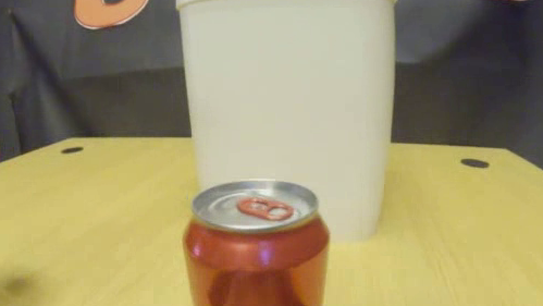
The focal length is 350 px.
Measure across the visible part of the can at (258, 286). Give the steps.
Real size ≈ 5.6 cm
Edges: (190, 286), (322, 286)
Size in the image = 322 - 190 = 132 px
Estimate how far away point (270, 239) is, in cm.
13.0
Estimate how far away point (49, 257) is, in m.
0.300
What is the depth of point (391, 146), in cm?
65.1
